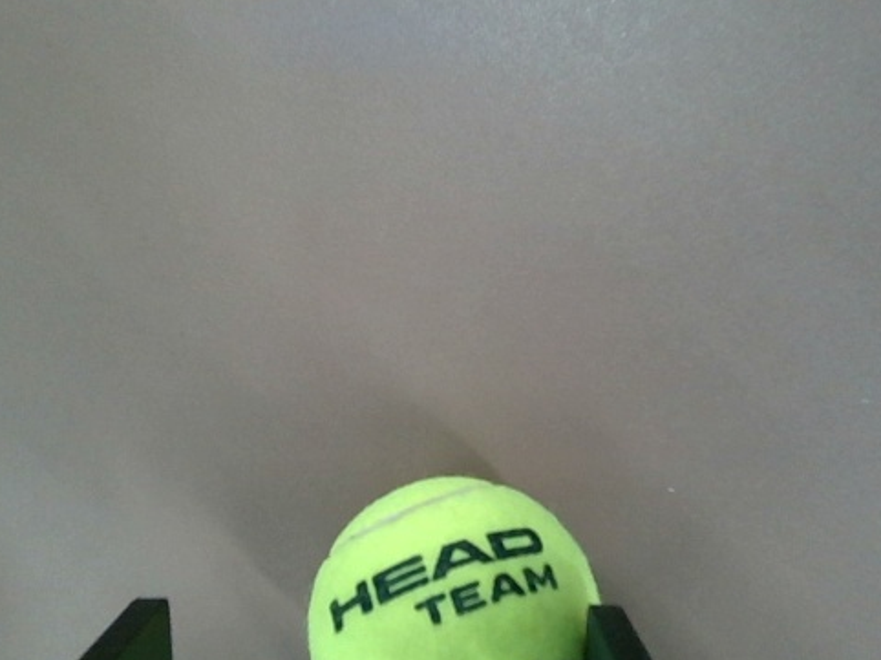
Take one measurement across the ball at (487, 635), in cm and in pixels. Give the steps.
True span ≈ 5.8 cm
Endpoints: (310, 610), (583, 650)
Apparent span = √((583 − 310)² + (650 − 610)²) = 276 px
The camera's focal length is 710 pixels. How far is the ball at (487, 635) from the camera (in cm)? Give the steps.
Depth = focal length × true span / apparent span = 710 × 5.8 / 276 = 14.9 cm
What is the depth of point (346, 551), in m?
0.155
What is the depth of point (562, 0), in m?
0.168
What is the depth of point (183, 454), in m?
0.198
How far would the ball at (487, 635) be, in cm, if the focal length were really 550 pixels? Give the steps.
Depth = focal length × true span / apparent span = 550 × 5.8 / 276 = 11.6 cm
